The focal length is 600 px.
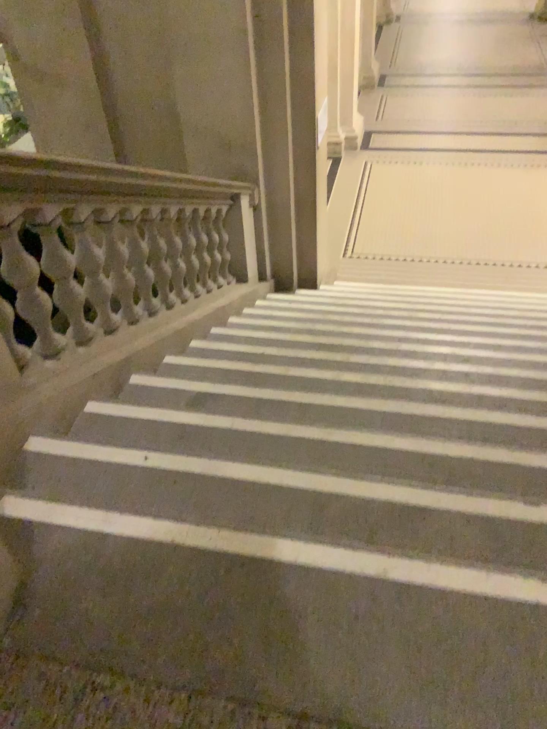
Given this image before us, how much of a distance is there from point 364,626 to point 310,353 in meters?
1.95

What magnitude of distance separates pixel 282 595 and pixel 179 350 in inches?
73.0

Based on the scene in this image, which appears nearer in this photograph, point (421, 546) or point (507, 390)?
point (421, 546)

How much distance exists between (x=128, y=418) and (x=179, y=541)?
81cm

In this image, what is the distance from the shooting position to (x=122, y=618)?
1.23 meters

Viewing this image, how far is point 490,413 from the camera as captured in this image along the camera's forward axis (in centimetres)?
225

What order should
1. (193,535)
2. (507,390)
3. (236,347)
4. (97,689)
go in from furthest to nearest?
(236,347) → (507,390) → (193,535) → (97,689)

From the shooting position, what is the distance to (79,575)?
51.3 inches

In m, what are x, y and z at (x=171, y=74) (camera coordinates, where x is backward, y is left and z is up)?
(-4.02, 0.67, 1.88)

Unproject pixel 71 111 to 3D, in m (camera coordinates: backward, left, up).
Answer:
(-4.27, 1.42, 1.74)

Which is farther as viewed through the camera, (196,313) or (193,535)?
(196,313)

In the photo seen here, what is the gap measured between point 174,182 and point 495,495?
6.61ft

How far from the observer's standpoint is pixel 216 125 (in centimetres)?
411

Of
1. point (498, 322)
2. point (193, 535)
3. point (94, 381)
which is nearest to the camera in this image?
point (193, 535)

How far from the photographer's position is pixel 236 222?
4.13m

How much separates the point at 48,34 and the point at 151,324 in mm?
2421

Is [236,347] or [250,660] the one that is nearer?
[250,660]

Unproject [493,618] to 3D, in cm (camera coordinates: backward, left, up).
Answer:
(-119, -43, -51)

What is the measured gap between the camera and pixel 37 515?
136 centimetres

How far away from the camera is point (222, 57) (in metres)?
3.86

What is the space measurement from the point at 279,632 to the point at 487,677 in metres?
0.39

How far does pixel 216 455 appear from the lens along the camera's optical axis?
6.31ft

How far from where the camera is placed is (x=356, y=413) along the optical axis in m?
2.25
